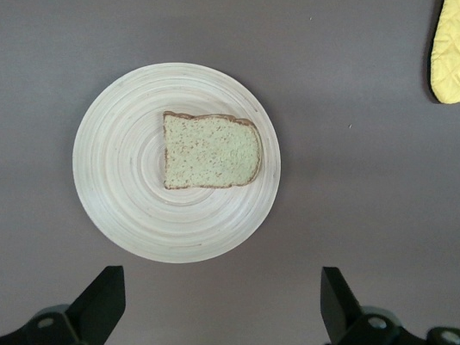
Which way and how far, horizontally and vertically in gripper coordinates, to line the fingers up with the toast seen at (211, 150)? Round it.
Left by 0.04 meters / up by 0.05 meters.

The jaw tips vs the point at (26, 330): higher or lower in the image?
Higher.

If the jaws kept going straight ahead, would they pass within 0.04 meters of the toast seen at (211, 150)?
No.

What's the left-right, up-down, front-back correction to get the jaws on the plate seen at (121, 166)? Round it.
Left by 0.17 meters / up by 0.02 meters / forward by 0.34 meters.

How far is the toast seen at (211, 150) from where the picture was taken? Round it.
0.49 meters.

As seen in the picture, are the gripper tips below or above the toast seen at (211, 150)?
Below.

